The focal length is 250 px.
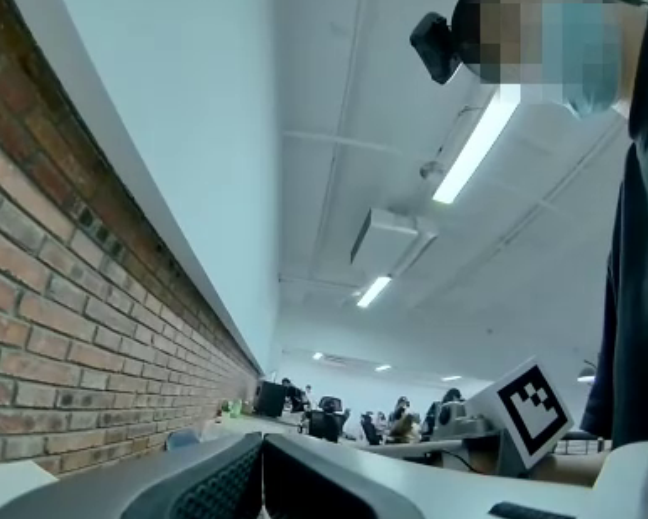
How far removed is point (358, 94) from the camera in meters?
2.018

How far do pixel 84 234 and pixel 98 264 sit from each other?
9.1cm

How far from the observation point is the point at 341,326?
205.48 inches

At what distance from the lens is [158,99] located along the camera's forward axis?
0.451 meters

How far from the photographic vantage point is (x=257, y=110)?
1.295m

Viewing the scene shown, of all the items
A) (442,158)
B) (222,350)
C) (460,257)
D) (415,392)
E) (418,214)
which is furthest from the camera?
(415,392)

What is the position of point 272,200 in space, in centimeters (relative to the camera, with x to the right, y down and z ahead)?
(-44.6, -54.0, 228.4)

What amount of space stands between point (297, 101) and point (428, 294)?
400.8cm

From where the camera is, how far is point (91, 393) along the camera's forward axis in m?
0.426

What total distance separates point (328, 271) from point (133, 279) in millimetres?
3815

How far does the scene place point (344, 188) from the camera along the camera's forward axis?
2.922m

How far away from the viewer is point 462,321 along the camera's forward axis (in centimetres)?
572.8

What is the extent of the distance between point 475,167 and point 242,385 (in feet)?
10.890

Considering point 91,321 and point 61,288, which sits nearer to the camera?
point 61,288

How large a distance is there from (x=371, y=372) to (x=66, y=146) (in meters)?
5.592

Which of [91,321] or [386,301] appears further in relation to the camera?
[386,301]

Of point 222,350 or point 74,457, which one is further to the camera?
point 222,350

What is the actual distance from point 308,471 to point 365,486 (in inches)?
0.81

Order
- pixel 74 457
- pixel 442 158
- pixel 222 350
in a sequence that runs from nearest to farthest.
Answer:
pixel 74 457 → pixel 222 350 → pixel 442 158

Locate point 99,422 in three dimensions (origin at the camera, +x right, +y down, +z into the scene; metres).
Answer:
(-0.627, 0.448, 0.441)

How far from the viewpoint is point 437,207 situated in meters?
3.008

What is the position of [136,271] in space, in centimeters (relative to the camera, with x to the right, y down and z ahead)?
(-56.9, 1.5, 64.9)

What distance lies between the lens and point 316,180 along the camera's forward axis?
2786 millimetres
